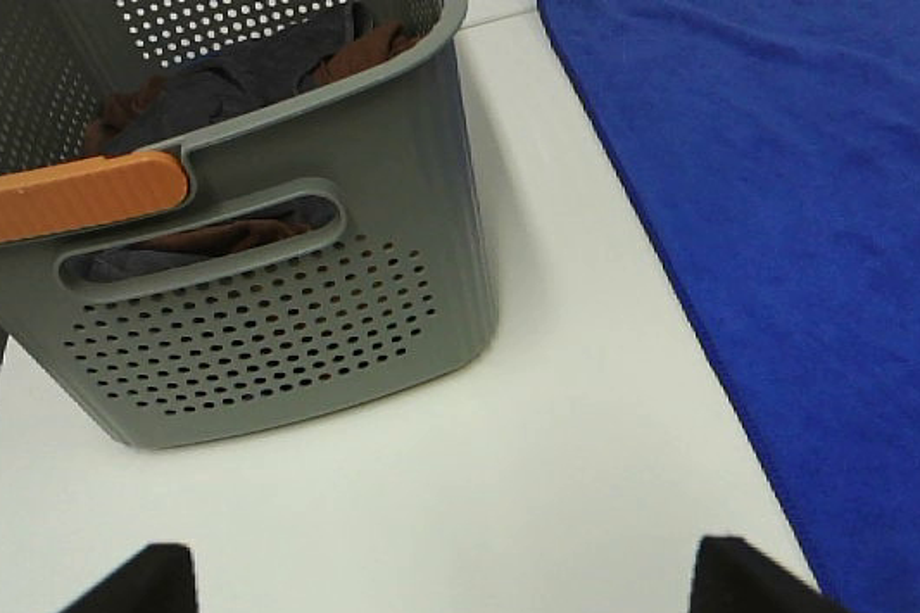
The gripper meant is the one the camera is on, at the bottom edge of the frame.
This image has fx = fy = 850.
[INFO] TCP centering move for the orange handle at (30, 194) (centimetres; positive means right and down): -14.7, -2.3
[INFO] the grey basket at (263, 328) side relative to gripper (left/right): left
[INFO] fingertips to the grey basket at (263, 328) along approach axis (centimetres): 28.3
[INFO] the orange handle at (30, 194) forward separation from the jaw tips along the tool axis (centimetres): 21.8
